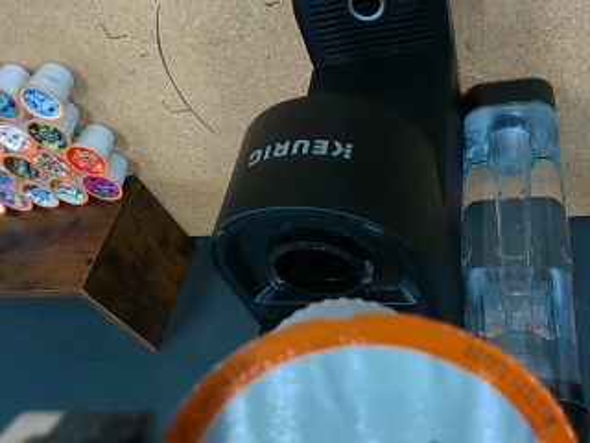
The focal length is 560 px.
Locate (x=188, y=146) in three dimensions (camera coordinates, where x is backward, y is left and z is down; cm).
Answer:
(-66.4, 13.6, -8.7)

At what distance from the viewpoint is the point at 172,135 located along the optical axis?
0.654m

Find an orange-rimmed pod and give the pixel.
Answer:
[360,384]

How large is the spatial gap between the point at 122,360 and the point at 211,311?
132 mm

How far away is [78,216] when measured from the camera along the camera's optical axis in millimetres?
715

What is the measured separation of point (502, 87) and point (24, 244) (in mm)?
590

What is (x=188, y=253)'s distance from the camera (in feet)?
2.698

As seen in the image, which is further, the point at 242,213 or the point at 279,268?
the point at 279,268

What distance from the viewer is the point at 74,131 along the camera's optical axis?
2.195ft

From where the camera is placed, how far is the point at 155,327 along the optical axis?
744 millimetres

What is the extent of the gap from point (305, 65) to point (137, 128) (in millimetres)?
230

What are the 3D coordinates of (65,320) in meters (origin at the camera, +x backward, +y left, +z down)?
(-0.813, 0.342, 0.143)

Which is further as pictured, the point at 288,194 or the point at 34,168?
the point at 34,168

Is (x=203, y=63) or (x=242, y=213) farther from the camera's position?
(x=203, y=63)

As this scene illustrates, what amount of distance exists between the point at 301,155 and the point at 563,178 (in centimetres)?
27.8

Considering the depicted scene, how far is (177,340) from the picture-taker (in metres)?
0.732

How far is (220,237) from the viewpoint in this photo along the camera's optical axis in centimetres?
29.0

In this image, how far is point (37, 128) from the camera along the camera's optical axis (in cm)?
61.9
